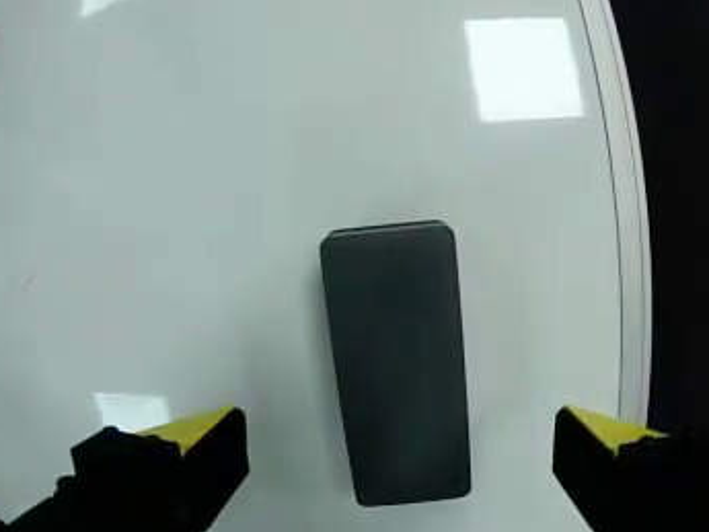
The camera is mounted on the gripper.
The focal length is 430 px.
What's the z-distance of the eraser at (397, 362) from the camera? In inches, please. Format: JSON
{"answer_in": 5.9}
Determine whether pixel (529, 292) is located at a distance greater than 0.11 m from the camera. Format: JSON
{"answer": true}
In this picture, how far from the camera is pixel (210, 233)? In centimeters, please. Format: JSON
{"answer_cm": 19.4}
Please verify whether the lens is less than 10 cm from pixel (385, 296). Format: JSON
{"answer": false}
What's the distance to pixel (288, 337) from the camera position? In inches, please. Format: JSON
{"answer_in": 7.6}
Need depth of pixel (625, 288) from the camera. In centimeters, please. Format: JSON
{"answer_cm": 17.1}
